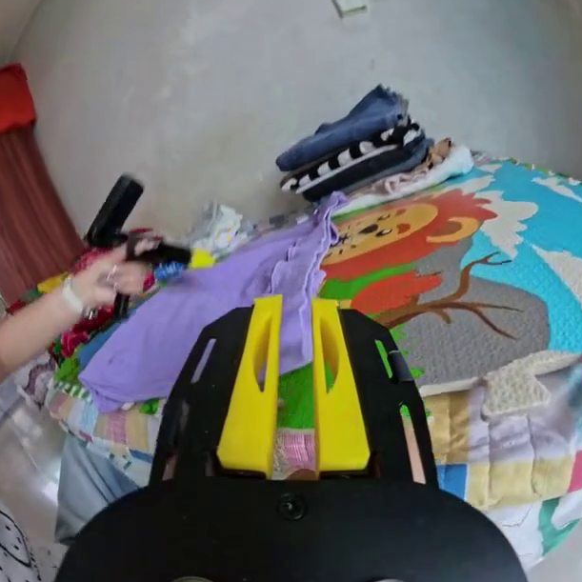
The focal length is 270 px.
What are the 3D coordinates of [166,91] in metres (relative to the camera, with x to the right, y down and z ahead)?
(-0.725, -1.173, 1.234)

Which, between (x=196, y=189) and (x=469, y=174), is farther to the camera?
(x=196, y=189)

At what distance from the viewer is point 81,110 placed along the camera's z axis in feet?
4.510

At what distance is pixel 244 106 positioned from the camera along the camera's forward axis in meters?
1.218

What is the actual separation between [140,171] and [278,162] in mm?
1163

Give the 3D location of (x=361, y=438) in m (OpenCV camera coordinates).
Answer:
(0.018, 0.038, 0.062)

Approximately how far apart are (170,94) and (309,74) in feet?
2.666

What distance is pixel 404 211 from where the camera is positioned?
25.75 inches

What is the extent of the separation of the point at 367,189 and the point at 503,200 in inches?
19.48

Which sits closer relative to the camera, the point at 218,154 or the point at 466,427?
the point at 466,427

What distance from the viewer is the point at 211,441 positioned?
6.1 cm

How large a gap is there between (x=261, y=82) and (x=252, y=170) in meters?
0.477

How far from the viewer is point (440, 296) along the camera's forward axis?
0.308 m

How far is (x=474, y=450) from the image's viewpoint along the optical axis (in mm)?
171

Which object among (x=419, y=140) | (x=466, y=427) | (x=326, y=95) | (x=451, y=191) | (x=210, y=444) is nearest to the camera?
(x=210, y=444)

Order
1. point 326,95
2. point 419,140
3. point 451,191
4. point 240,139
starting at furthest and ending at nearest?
point 240,139, point 326,95, point 419,140, point 451,191

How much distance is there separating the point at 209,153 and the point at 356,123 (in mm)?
968

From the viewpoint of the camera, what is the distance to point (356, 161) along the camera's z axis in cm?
81.6

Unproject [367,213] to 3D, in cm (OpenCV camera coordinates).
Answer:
(23.9, -24.5, 81.1)

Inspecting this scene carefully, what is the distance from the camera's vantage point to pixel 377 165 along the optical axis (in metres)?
0.796

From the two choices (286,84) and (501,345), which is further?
(286,84)

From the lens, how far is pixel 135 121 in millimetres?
1367

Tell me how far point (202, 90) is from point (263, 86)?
1.167 feet
